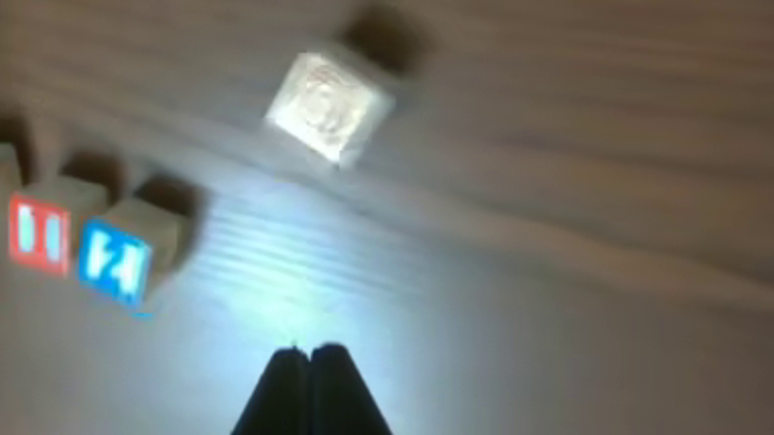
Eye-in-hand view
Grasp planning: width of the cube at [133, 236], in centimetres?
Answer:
Approx. 4.0 centimetres.
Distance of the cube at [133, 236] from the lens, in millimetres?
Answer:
Approx. 267 millimetres.
